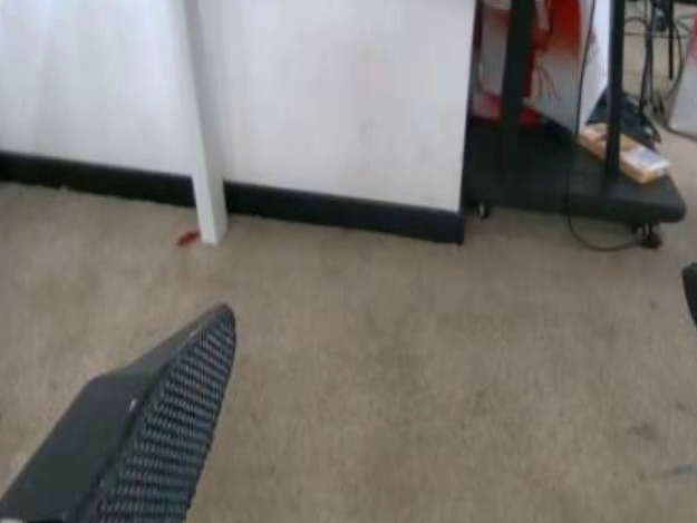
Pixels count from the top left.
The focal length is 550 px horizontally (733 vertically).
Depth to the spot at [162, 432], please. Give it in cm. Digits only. 9.3
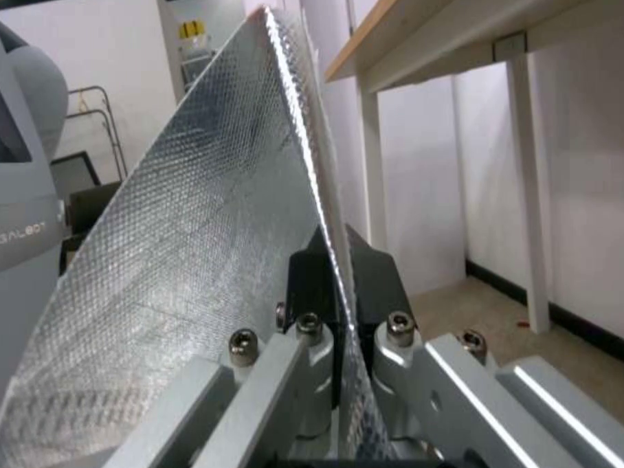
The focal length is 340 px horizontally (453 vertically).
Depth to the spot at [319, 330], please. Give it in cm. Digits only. 9.3
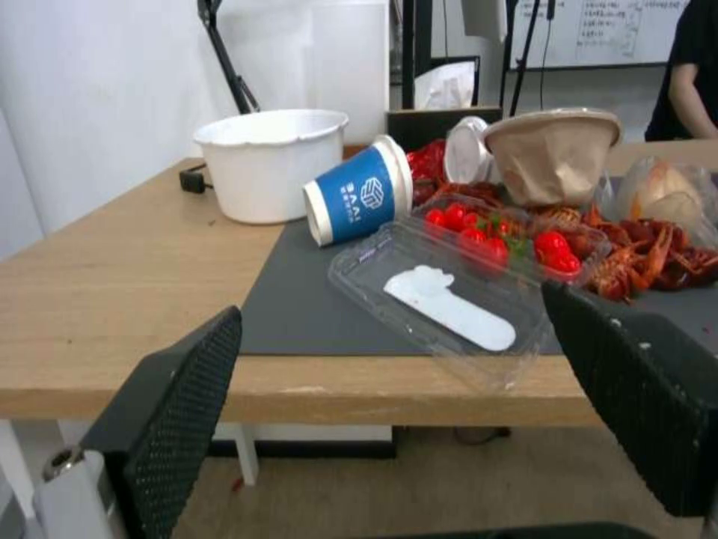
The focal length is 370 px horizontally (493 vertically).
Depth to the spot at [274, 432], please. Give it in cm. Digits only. 110.3
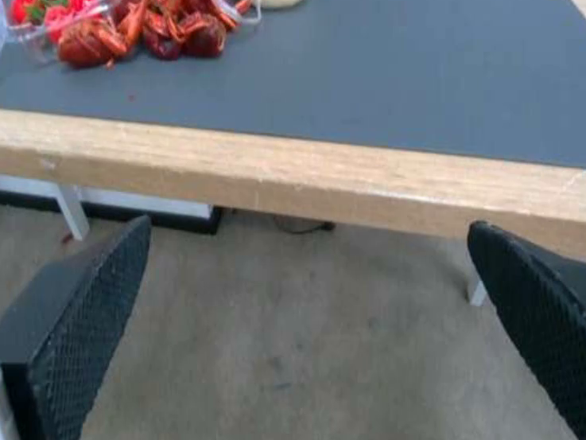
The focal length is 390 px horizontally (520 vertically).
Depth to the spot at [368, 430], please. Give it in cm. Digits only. 86.6
